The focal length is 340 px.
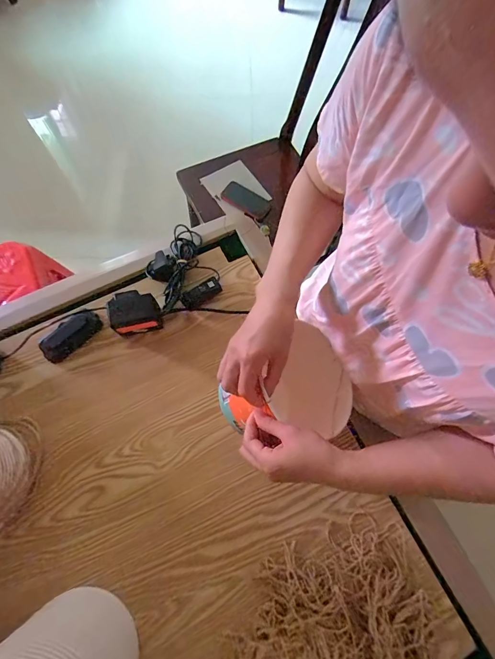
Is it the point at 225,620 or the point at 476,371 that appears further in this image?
the point at 225,620

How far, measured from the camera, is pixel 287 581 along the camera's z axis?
489 mm

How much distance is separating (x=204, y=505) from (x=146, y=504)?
92 mm

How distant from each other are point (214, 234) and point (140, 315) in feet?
0.760

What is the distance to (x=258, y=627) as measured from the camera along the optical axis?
18.42 inches

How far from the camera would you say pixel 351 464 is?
0.370 metres

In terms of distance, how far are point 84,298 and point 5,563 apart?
0.435m

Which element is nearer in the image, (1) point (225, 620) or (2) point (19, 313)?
(1) point (225, 620)

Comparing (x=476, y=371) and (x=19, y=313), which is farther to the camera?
(x=19, y=313)

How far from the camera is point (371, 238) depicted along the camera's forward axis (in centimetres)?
32.5

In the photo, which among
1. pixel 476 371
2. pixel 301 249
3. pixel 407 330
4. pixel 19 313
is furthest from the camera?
pixel 19 313

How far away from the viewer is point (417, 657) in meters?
0.450

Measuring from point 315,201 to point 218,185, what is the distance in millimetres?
762

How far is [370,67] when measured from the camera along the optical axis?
0.256 m

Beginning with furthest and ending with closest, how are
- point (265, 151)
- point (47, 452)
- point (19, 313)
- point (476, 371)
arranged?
1. point (265, 151)
2. point (19, 313)
3. point (47, 452)
4. point (476, 371)

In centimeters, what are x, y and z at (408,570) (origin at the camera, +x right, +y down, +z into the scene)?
(24.1, 36.2, 50.9)

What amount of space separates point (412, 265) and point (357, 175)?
0.099 m

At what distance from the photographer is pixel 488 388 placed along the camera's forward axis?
0.907 feet

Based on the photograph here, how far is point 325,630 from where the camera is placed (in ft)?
1.491

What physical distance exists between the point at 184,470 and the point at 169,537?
0.096 meters

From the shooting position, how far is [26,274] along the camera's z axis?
87.8 centimetres

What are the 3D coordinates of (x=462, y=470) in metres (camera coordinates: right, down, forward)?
(0.226, 0.149, 0.357)

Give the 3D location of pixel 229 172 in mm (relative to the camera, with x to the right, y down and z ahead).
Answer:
(-61, -525, 1130)
